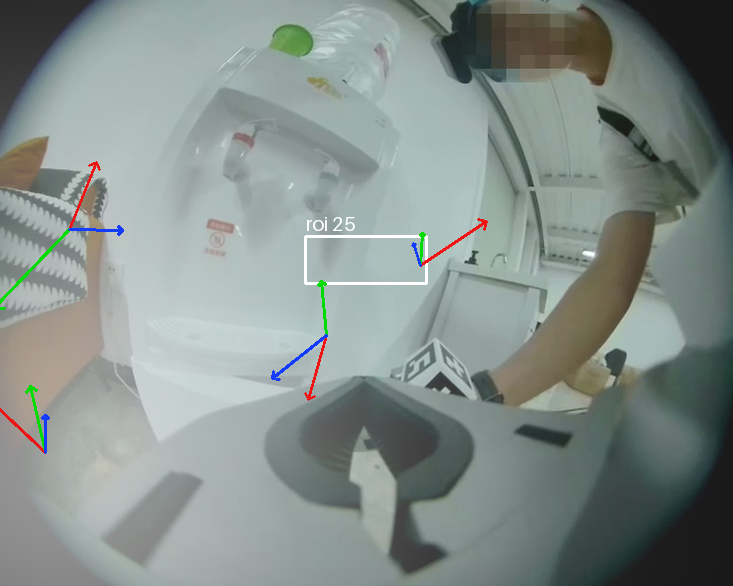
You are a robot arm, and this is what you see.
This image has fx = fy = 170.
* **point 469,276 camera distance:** 83.5 cm
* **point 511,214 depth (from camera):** 191.8 cm
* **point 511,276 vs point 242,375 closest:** Point 242,375
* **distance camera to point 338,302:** 26.1 cm
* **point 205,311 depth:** 17.7 cm
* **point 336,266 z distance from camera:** 26.0 cm
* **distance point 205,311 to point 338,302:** 18.7 cm
